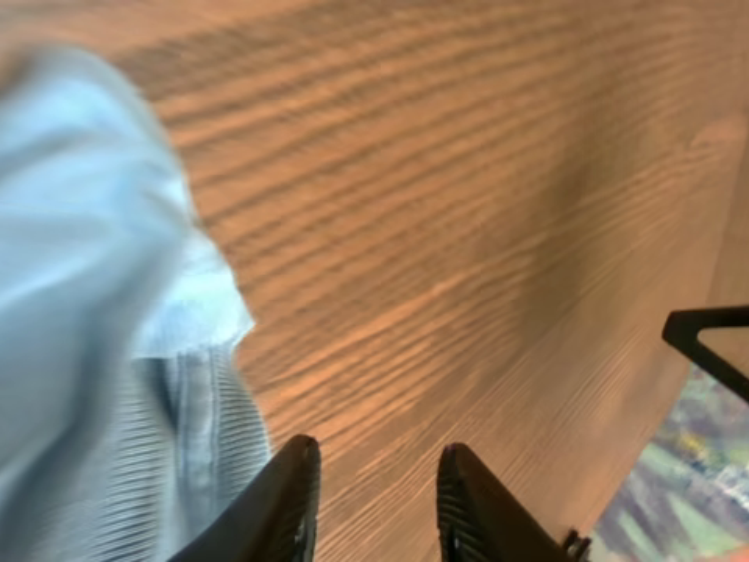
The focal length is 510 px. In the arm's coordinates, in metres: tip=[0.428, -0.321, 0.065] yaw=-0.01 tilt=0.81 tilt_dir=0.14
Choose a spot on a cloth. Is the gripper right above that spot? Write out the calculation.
Cloth: at (74, 431)
Going straight down, the gripper lands at: (203, 346)
Offset right in the picture ≈ -0.035 m
Offset up in the picture ≈ -0.010 m
Picture right, in the arm's axes = (cos(yaw), sin(yaw)) = (cos(-0.01), sin(-0.01)) = (1.000, -0.010)
Picture up, in the arm's axes = (-sin(yaw), cos(yaw)) = (0.010, 1.000)
Move = offset right * picture right + offset up * picture up = -0.035 * (1.000, -0.010) + (-0.010) * (0.010, 1.000) = (-0.035, -0.010) m
New position = tip + move = (0.428, -0.321) + (-0.035, -0.010) = (0.393, -0.331) m
Distance to move = sqrt((-0.035)^2 + (-0.010)^2) = 0.036 m
Lined up (within 0.02 m)? 0.036 >= 0.02, so no
